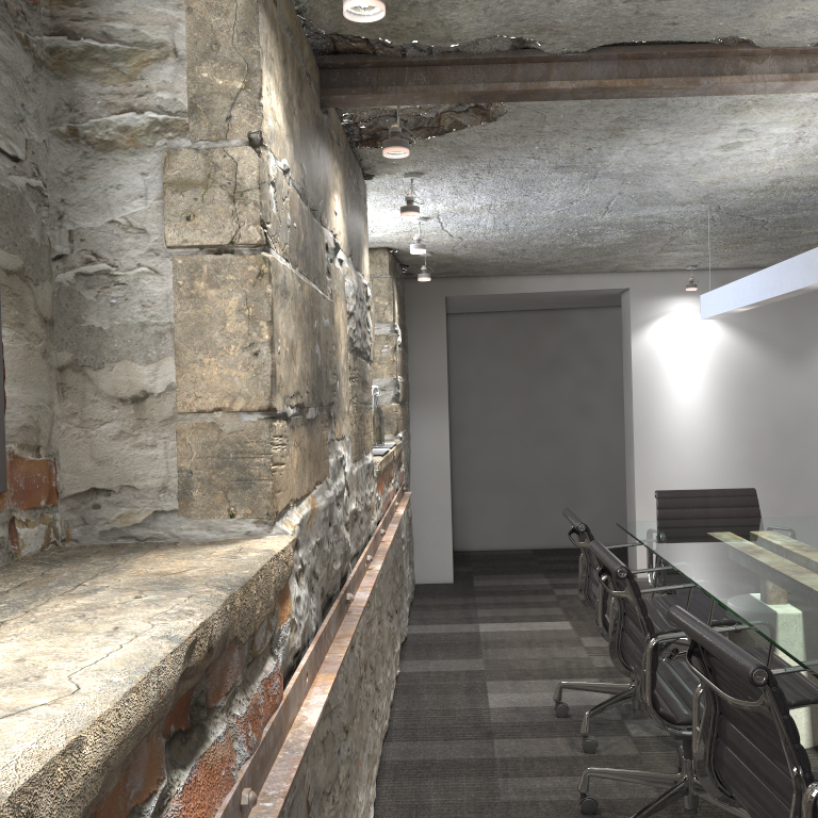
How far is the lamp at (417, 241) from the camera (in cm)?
442.9
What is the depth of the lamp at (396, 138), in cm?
265.0
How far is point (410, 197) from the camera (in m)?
3.519
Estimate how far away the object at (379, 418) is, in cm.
472.4
